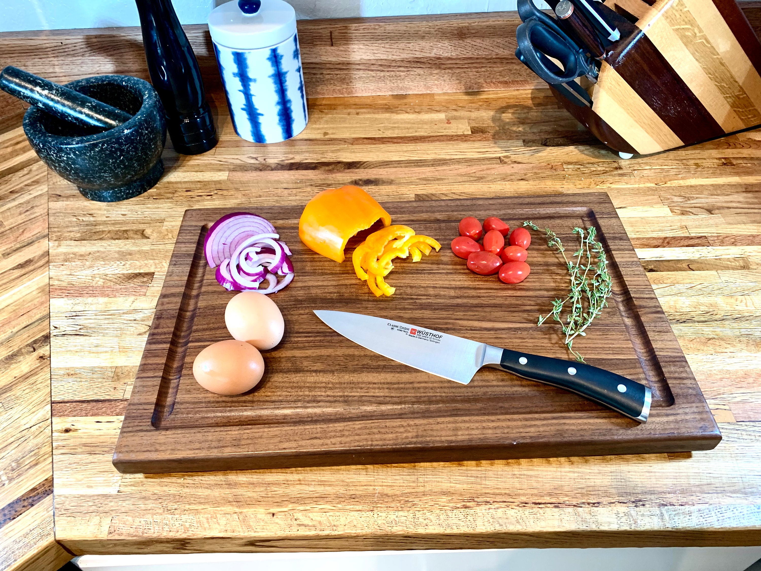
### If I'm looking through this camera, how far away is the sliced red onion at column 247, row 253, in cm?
Its depth is about 65.9 cm.

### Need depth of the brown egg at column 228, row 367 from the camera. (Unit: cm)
55.5 cm.

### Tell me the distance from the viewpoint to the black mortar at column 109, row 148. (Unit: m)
0.695 m from the camera.

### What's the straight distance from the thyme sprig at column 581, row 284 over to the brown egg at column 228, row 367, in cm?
I'd say 31.8 cm.

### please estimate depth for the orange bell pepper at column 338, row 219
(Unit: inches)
Roughly 25.8 in.

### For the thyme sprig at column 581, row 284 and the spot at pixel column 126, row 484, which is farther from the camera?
Farther: the thyme sprig at column 581, row 284

